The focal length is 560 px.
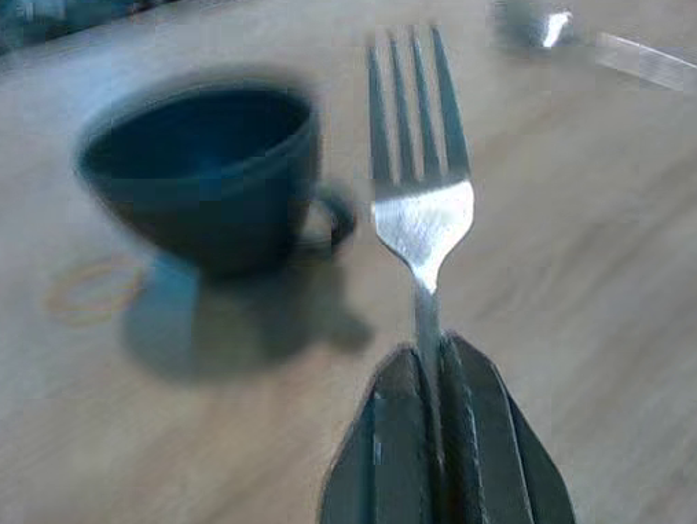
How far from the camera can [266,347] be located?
20.4cm

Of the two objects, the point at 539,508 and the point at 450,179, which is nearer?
the point at 539,508

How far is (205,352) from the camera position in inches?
8.17

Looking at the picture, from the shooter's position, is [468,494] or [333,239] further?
[333,239]

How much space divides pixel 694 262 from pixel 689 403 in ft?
0.222

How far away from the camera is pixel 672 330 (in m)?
0.182

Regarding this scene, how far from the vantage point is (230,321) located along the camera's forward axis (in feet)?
0.713

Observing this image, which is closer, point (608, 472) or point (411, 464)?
point (411, 464)

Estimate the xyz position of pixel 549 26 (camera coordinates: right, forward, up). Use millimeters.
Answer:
(140, 388, 164)

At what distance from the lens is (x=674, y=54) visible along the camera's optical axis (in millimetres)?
337

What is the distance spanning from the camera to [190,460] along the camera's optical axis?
0.566 feet

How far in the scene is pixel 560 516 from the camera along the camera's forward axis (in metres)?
0.064

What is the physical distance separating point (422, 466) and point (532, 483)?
0.013 m

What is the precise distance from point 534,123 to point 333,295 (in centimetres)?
15.8

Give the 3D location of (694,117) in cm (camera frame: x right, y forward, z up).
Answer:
(17.8, 28.0, 7.4)

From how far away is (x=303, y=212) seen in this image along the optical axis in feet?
0.730

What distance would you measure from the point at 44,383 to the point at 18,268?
84mm
